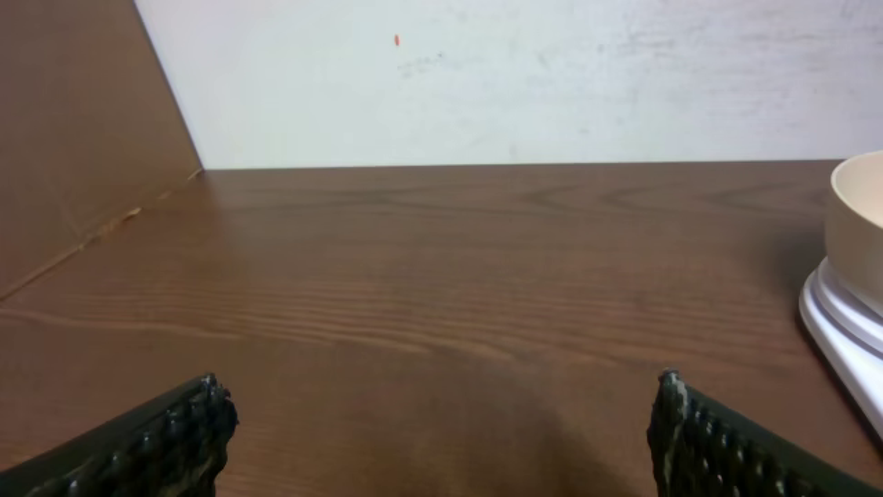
Operator: Tell me how much farther the gripper must advance to line up with the bowl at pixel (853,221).
Robot: It's 6.3 inches.
Operator: How far across, left or right, is the bowl from the jaws?
Robot: I'd say 9.1 inches to the right.
